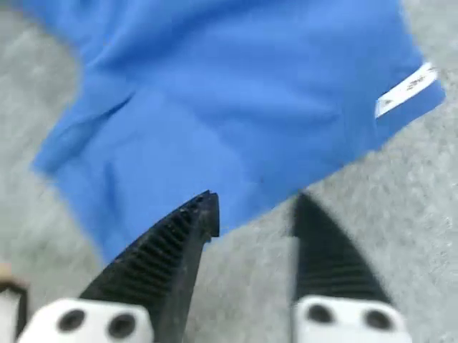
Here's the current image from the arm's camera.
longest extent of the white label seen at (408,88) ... 5cm
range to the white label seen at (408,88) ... 22cm
